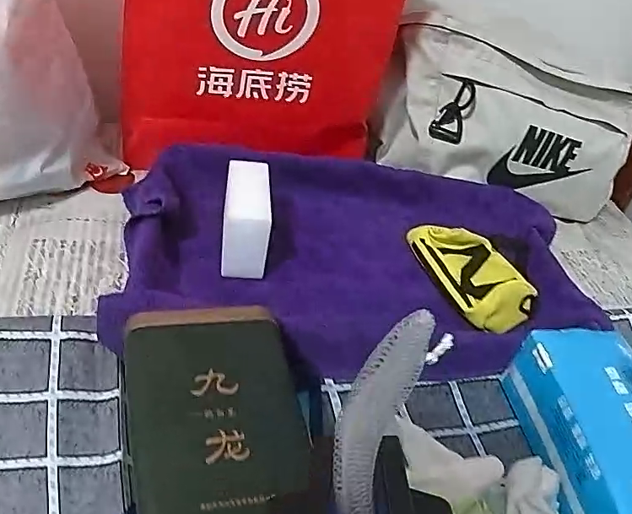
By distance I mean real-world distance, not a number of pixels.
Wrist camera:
The point at (321, 62) lies at a distance from the point at (131, 111) of about 0.168m.
The z-distance from the camera to the point at (530, 233) is 0.446m.
Given the point at (164, 29) and the point at (453, 225), the farther one from the lens is the point at (453, 225).
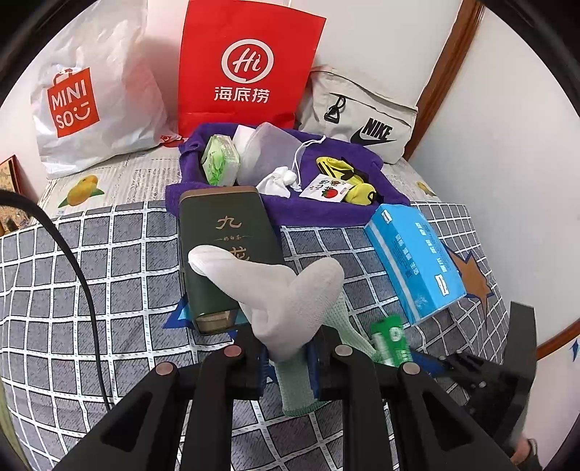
The point at (423, 91) lies at a distance from the point at (208, 287) of about 0.855m.
The z-distance from the camera to the point at (423, 91) is 0.504m.
Given the point at (465, 346) and the point at (332, 119), the farther one from the lens is the point at (332, 119).
